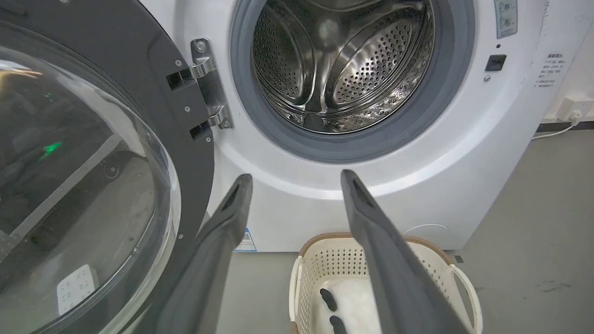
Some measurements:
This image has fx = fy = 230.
closer to viewer point x=88, y=190 vs point x=530, y=94 = point x=88, y=190
point x=275, y=248 z distance from camera = 59.6 cm
point x=54, y=316 distance from lens = 24.2 cm
point x=185, y=15 camera depth = 29.5 cm
